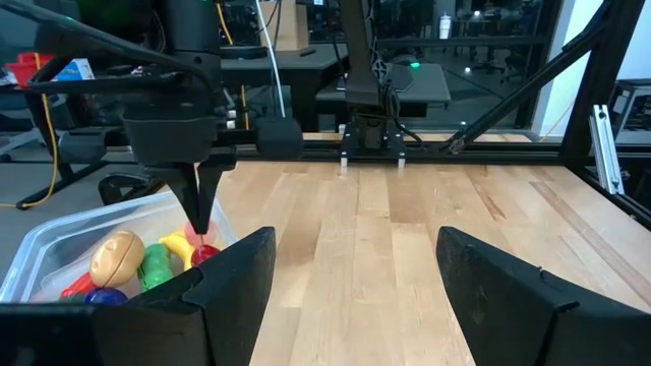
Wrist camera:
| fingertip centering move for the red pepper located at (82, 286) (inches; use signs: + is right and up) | (-9.1, -5.0) |
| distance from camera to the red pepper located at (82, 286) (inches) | 11.5 |
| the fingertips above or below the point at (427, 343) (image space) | above |
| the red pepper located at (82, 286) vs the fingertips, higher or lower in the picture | lower |
